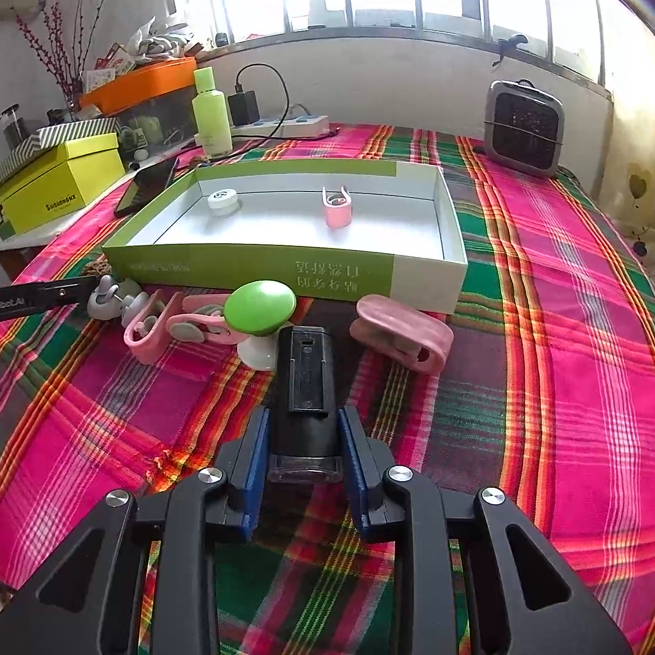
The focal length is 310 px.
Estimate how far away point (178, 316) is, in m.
0.158
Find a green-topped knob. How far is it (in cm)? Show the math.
Position in the image: (259, 308)
Edge pixels: (223, 308), (295, 308)
Size in the image = 295 - 223 = 72 px
Actual size: about 3.3 cm
Distance from the camera = focal length * actual size / size in the image = 310 * 3.3 / 72 = 14.2 cm
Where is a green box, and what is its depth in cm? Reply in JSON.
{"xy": [60, 183], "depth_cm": 36.1}
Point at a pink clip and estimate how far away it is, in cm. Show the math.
Position in the image: (388, 326)
Edge pixels: (390, 357), (412, 308)
Size in the image = sqrt((412 - 390)^2 + (357 - 308)^2) = 54 px
Actual size: about 2.4 cm
Distance from the camera = focal length * actual size / size in the image = 310 * 2.4 / 54 = 13.8 cm
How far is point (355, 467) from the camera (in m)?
0.081
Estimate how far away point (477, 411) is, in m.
0.121
